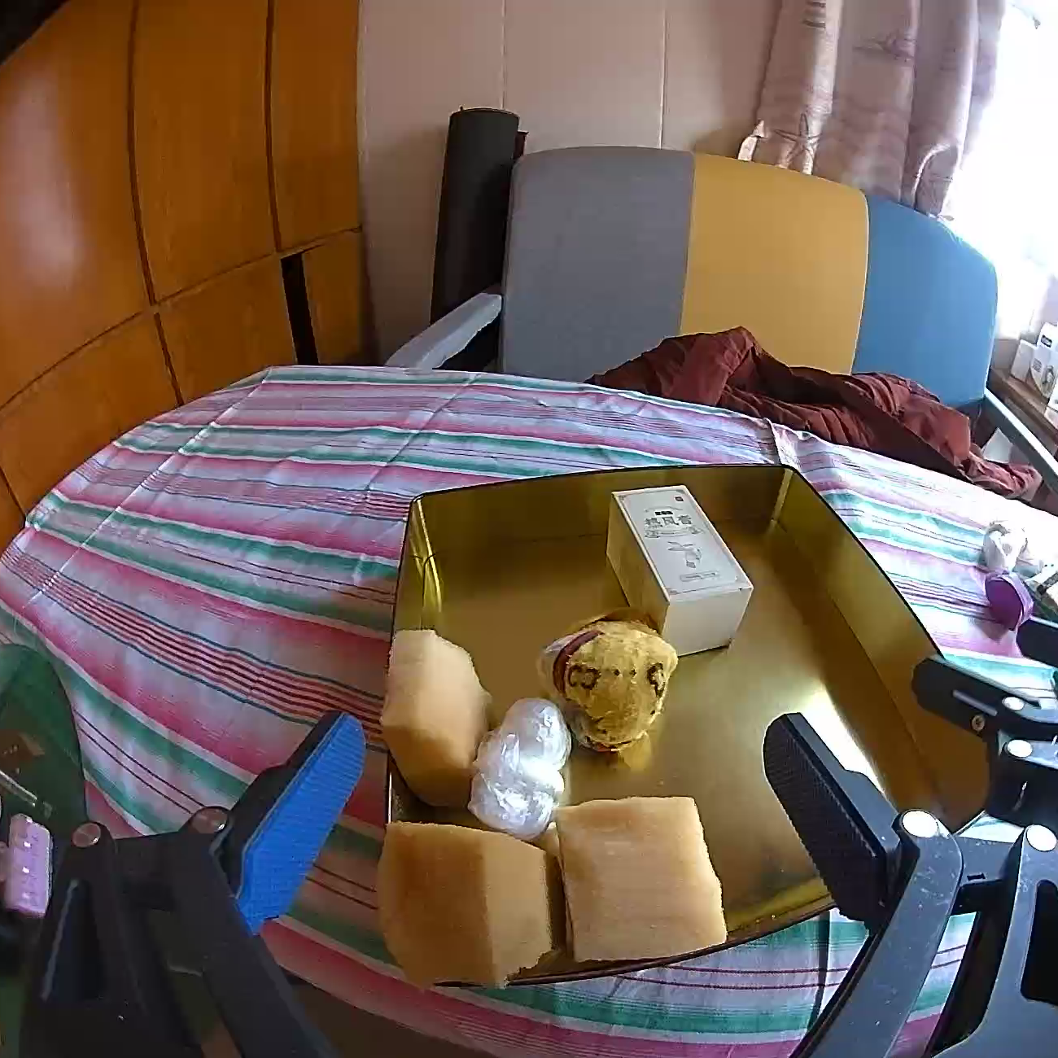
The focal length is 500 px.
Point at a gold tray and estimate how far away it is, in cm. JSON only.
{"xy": [852, 561], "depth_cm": 28.6}
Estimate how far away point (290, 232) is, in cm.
81.8
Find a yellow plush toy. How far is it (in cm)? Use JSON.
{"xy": [614, 679], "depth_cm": 21.4}
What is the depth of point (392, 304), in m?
1.256
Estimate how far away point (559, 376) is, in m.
1.022
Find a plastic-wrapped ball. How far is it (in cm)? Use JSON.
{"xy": [519, 767], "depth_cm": 19.2}
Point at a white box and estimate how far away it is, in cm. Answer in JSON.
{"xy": [679, 561], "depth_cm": 26.9}
